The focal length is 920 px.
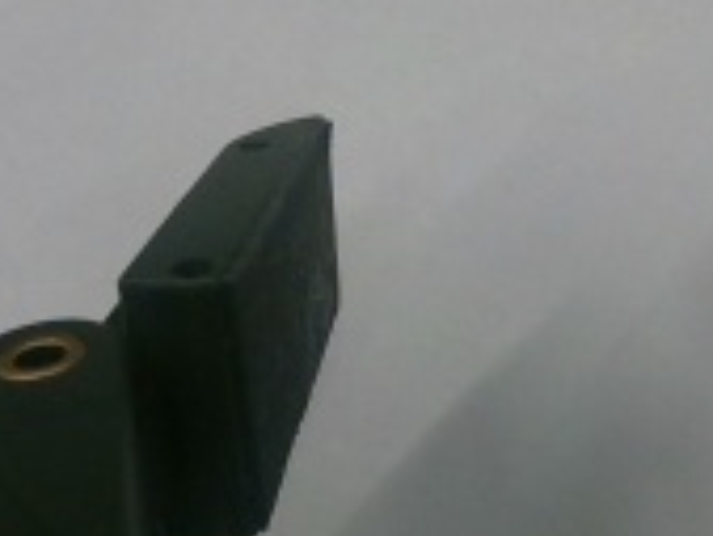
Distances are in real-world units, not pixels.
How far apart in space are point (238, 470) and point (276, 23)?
11.3 centimetres

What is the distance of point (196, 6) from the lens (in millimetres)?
179

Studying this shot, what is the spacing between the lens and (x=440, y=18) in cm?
16.6

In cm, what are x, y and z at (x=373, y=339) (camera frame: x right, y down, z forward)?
(0.3, 1.0, 13.1)

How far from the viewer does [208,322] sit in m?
0.075

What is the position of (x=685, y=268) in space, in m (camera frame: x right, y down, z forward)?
(0.048, 0.000, 0.128)

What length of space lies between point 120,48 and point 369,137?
0.054 metres

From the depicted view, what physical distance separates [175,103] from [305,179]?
0.253 ft

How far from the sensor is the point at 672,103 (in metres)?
0.146

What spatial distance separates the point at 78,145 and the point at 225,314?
0.322 ft

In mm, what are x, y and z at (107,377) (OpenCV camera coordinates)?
(-18, 8, 73)

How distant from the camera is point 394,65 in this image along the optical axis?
16.1 centimetres

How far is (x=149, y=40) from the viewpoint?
0.573 ft

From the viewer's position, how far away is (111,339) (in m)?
0.077

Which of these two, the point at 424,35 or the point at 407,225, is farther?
the point at 424,35

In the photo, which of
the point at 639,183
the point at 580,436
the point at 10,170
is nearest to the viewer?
the point at 580,436

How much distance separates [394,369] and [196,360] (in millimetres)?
55

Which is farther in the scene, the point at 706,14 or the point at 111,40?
the point at 111,40

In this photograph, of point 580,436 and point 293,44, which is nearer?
point 580,436

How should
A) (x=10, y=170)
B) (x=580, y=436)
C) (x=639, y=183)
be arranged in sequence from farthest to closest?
(x=10, y=170)
(x=639, y=183)
(x=580, y=436)

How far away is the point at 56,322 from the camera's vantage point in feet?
0.263

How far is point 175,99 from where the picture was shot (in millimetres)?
165

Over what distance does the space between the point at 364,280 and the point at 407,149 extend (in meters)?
0.026
